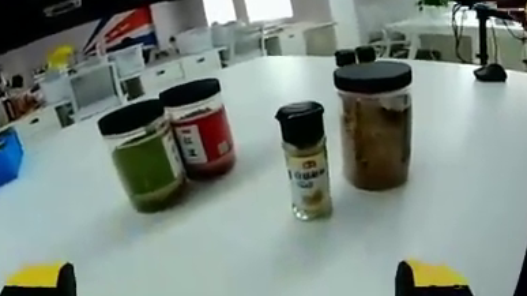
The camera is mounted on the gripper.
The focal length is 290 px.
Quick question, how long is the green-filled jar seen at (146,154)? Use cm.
approximately 12.6 cm
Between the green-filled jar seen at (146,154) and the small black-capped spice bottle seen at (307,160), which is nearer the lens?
the small black-capped spice bottle
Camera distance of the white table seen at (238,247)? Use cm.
approximately 25.4 cm
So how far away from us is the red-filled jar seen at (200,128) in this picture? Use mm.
approximately 361 mm
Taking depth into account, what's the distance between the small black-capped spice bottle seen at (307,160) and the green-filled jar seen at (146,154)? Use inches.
approximately 7.0 in
